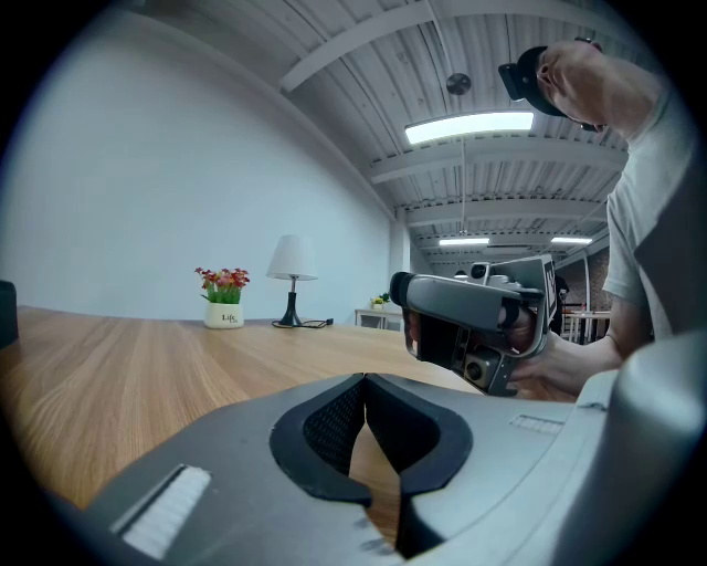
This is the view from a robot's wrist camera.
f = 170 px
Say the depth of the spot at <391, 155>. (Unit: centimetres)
Estimated at 180.0 centimetres.
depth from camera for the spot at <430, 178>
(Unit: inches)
The depth is 82.6 inches.
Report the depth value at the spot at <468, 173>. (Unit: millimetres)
It's 1815 millimetres away.
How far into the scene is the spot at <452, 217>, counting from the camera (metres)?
2.575 metres, roughly.
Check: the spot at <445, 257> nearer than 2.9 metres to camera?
no
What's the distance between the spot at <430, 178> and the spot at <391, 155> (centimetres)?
Roughly 71.1 centimetres in a straight line.
